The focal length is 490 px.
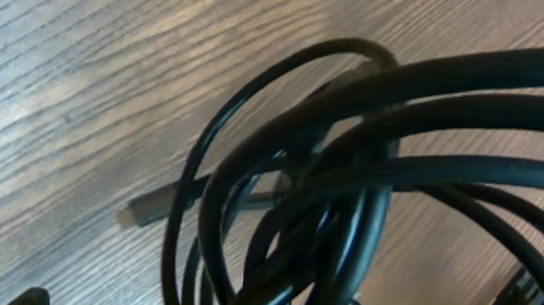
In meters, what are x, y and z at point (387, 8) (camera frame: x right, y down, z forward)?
(0.085, -0.109, 0.386)

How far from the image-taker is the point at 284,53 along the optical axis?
0.328m

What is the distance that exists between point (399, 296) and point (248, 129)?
0.661 feet

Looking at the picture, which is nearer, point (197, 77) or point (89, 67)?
point (89, 67)

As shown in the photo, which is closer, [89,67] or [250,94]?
[89,67]

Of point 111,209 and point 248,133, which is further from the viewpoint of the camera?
point 248,133

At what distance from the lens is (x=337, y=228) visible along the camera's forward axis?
0.310 ft

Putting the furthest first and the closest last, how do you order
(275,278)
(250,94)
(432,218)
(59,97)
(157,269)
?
1. (432,218)
2. (250,94)
3. (157,269)
4. (59,97)
5. (275,278)

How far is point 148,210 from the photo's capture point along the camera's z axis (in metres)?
0.275

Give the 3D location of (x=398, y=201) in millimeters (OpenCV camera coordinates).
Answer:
(97, 38, 407)

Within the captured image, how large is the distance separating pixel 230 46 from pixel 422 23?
0.184 m

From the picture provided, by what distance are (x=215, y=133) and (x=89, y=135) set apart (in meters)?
0.075

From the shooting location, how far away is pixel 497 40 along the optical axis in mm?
476

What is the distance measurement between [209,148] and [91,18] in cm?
10.1

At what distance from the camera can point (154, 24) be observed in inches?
10.64

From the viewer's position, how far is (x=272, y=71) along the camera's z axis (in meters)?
0.323

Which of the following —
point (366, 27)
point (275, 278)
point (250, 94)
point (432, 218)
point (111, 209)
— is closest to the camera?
point (275, 278)

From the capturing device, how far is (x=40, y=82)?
9.19 inches

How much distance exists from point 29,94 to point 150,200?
0.290 ft

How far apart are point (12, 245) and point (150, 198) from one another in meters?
0.077

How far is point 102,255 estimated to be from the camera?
10.21 inches

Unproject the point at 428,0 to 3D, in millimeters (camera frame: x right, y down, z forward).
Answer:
(123, -122, 413)

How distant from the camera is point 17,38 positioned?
225mm
